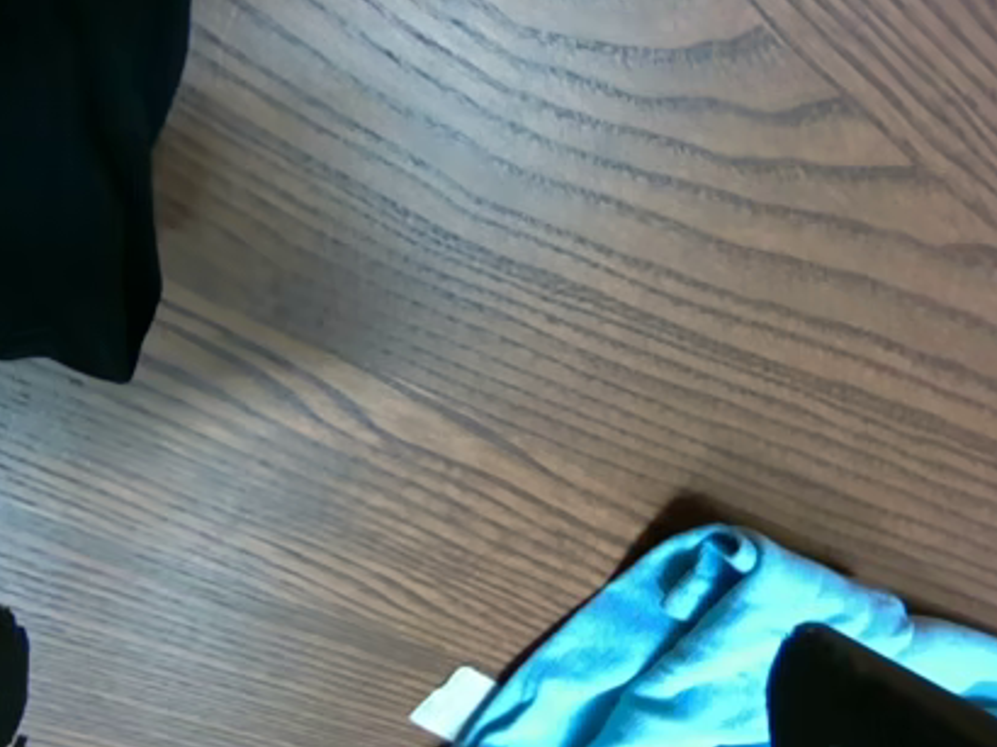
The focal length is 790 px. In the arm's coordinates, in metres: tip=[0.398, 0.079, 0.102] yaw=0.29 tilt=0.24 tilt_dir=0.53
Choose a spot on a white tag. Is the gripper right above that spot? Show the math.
White tag: pixel (451, 704)
Going straight down, the gripper lands at: (297, 337)
Gap right in the picture ≈ 0.044 m
Gap up in the picture ≈ -0.130 m
Picture right, in the arm's axes = (cos(yaw), sin(yaw)) = (cos(0.29), sin(0.29)) = (0.958, 0.286)
Picture up, in the arm's axes = (-sin(yaw), cos(yaw)) = (-0.286, 0.958)
Move = gap right × picture right + gap up × picture up = 0.044 × (0.958, 0.286) + (-0.130) × (-0.286, 0.958) = (0.079, -0.112) m
New position = tip + move = (0.398, 0.079) + (0.079, -0.112) = (0.477, -0.033) m
Distance to move = √(0.079² + (-0.112)²) = 0.137 m
Lined up (within 0.02 m)? 0.137 ≥ 0.02, so no
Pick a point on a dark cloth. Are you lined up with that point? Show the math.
Dark cloth: pixel (1, 152)
Going straight down, the gripper lands at: (297, 337)
Gap right in the picture ≈ -0.044 m
Gap up in the picture ≈ 0.054 m
Picture right, in the arm's axes = (cos(yaw), sin(yaw)) = (cos(0.29), sin(0.29)) = (0.958, 0.286)
Picture up, in the arm's axes = (-sin(yaw), cos(yaw)) = (-0.286, 0.958)
Move = gap right × picture right + gap up × picture up = -0.044 × (0.958, 0.286) + 0.054 × (-0.286, 0.958) = (-0.058, 0.039) m
New position = tip + move = (0.398, 0.079) + (-0.058, 0.039) = (0.340, 0.118) m
Distance to move = √((-0.058)² + 0.039²) = 0.070 m
Lined up (within 0.02 m)? 0.070 ≥ 0.02, so no
